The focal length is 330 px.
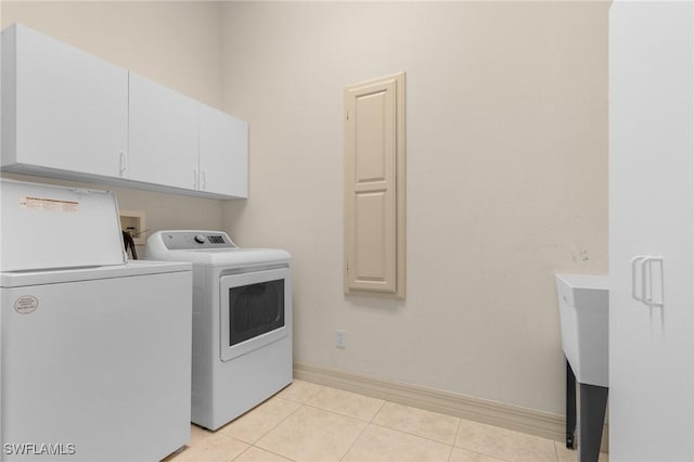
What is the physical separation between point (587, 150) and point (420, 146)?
84 centimetres

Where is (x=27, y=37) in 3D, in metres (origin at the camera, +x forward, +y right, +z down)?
(1.42, -1.35, -0.82)

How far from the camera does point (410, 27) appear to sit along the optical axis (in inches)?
80.5

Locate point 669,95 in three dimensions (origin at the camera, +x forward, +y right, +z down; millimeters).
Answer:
(796, 768, -321)

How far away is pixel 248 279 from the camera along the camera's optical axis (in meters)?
1.96

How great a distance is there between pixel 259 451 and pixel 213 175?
5.55 ft

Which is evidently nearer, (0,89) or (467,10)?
(0,89)

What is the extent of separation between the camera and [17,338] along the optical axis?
1.07 meters

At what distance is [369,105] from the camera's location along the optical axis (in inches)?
84.7

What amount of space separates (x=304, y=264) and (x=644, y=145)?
1934 millimetres

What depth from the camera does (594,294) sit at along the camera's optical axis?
1230 mm

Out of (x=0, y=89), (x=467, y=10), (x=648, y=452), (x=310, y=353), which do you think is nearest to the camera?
(x=648, y=452)

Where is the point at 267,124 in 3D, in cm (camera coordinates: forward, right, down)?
(257, -61, -82)

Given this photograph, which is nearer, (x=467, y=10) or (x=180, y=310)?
(x=180, y=310)

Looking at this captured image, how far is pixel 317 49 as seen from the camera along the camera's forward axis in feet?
7.76

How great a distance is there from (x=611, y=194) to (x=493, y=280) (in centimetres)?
81

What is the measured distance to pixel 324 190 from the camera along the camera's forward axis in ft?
7.64

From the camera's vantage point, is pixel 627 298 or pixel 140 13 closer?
pixel 627 298

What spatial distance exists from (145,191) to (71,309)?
1181 mm

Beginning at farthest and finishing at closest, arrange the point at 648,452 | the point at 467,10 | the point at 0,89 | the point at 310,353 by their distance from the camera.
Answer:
the point at 310,353
the point at 467,10
the point at 0,89
the point at 648,452

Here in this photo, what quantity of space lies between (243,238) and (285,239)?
1.36 ft

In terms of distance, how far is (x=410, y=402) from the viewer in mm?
2035

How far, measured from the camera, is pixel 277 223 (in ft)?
8.27
